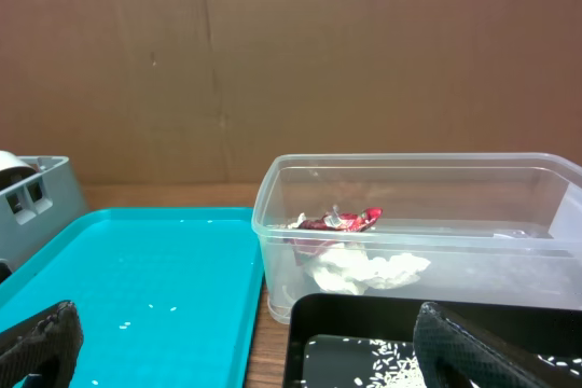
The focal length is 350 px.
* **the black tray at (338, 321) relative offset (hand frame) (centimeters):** right by 8.2, down by 16.3, forward by 16.4
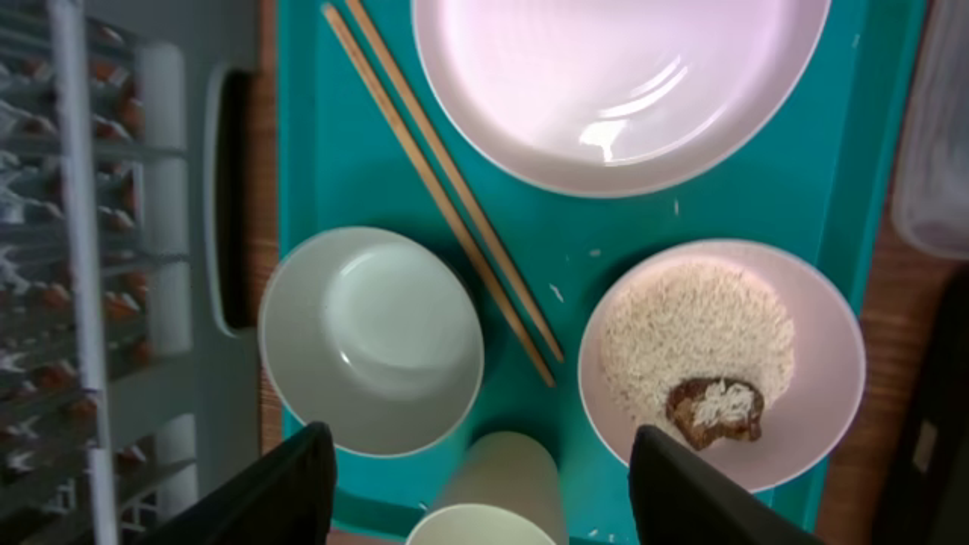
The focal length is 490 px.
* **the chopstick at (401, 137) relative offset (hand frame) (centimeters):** left by 4.5, up by 2.5, forward by 20.6
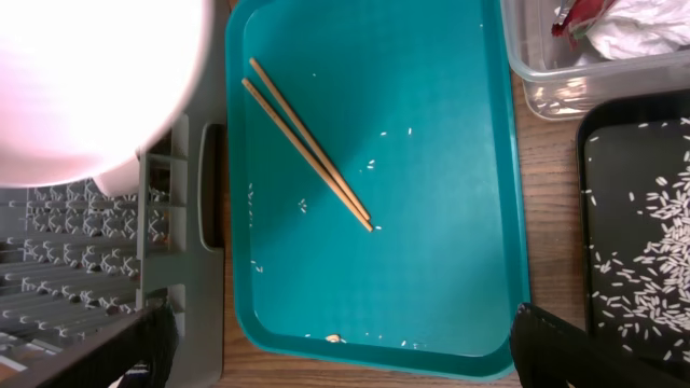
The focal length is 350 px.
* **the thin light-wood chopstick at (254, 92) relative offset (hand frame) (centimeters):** left by 10.5, up by 0.8, forward by 35.0
